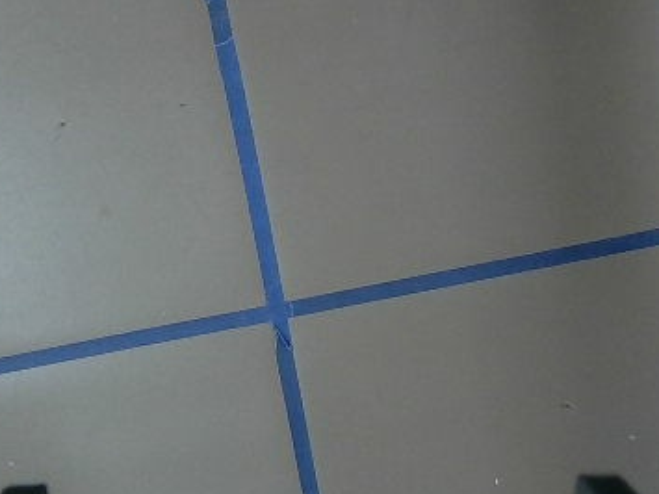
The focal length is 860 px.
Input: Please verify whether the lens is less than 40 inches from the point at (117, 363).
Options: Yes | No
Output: Yes
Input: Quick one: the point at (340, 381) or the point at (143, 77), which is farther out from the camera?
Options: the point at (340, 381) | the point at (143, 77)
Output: the point at (340, 381)
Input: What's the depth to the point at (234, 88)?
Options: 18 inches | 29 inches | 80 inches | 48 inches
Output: 18 inches
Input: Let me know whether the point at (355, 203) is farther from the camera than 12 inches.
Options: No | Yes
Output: Yes
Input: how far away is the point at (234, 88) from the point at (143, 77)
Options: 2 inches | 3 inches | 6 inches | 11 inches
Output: 2 inches
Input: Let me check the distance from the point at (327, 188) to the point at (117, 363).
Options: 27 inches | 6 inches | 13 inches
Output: 6 inches
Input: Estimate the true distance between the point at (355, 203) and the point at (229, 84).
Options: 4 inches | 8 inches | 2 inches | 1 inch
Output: 4 inches
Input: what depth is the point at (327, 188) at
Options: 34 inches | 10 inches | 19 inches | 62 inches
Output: 19 inches
